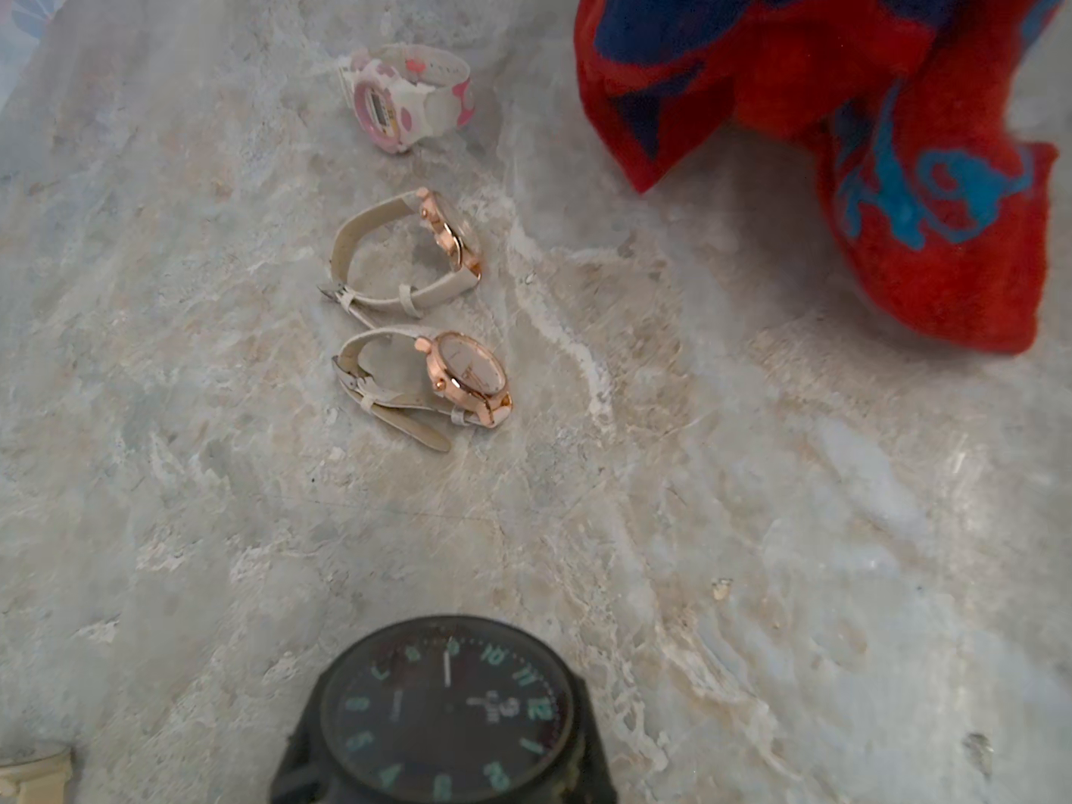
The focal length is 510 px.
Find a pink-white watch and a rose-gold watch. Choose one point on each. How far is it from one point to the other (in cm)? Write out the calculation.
Pink-white watch: pixel (396, 105), depth ~ 20.8 cm
Rose-gold watch: pixel (467, 373), depth ~ 17.4 cm
Difference across the image ~ 11.2 cm
Depth difference = 20.8 - 17.4 = 3.4 cm
Straight-line distance = sqrt(difference across the image**2 + depth difference**2) = sqrt(11.2**2 + 3.4**2) = 11.7 cm
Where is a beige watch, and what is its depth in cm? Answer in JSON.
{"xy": [422, 203], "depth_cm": 17.8}
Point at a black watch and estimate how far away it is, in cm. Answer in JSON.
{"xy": [447, 749], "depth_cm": 7.3}
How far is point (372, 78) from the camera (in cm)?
20.5
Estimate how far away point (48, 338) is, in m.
0.28
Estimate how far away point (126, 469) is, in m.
0.23
